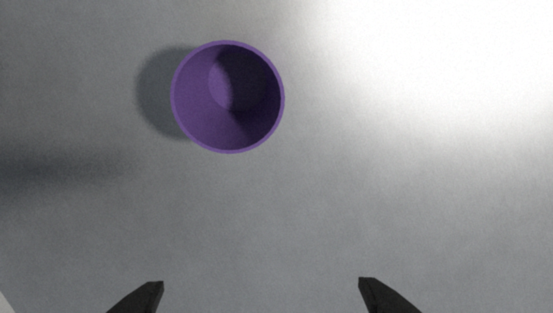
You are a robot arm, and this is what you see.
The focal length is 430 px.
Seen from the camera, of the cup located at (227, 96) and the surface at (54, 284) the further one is the surface at (54, 284).
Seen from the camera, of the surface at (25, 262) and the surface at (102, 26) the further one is the surface at (25, 262).
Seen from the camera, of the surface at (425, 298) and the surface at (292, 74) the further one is the surface at (425, 298).
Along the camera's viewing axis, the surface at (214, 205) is 44.8cm out.
